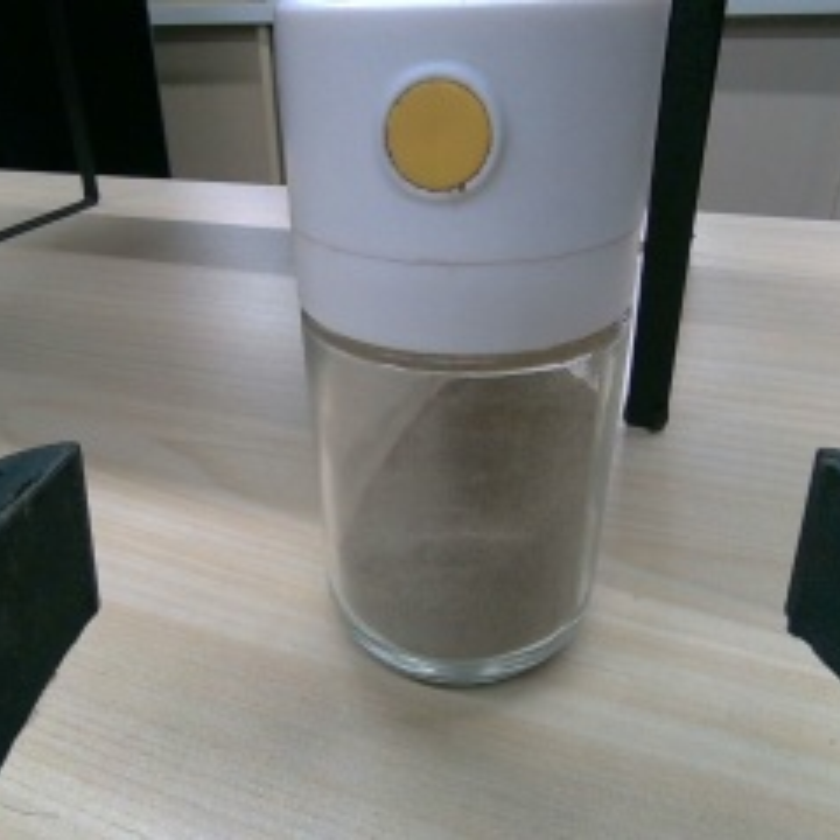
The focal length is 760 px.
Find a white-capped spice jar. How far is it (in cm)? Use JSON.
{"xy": [463, 351], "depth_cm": 12.4}
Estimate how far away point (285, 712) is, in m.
0.164
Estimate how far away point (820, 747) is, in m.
0.152
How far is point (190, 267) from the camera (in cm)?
42.6
